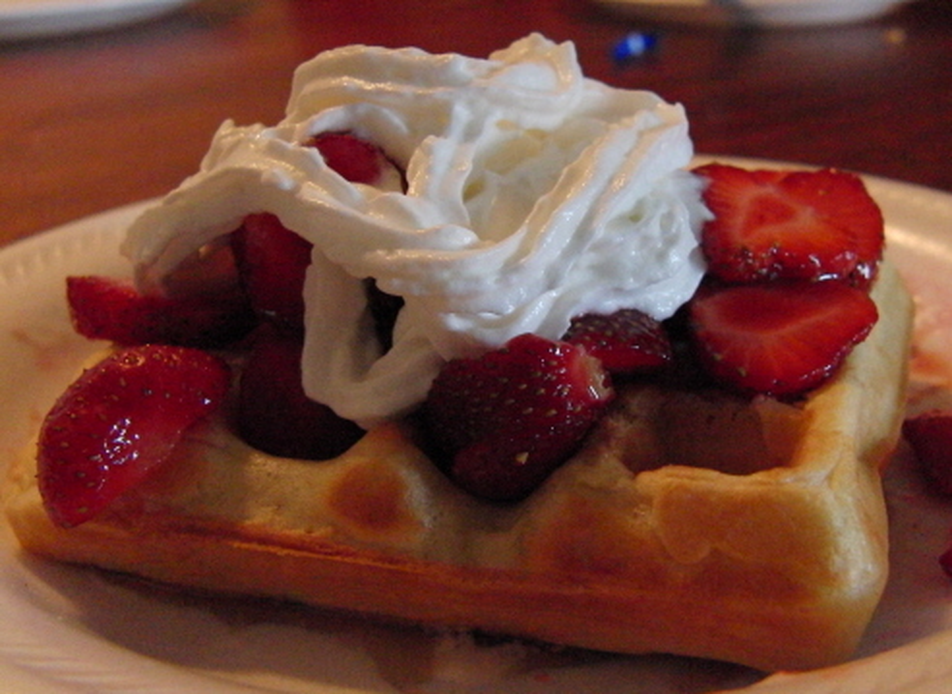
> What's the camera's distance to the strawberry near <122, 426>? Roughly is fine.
0.20m.
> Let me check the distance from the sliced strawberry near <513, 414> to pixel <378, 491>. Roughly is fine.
0.02m.
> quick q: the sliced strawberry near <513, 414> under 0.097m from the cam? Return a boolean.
False
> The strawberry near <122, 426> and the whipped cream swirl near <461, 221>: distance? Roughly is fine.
0.06m.
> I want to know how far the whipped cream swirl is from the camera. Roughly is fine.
0.20m.
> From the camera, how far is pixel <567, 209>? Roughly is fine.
0.20m.
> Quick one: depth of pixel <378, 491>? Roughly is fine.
0.20m.
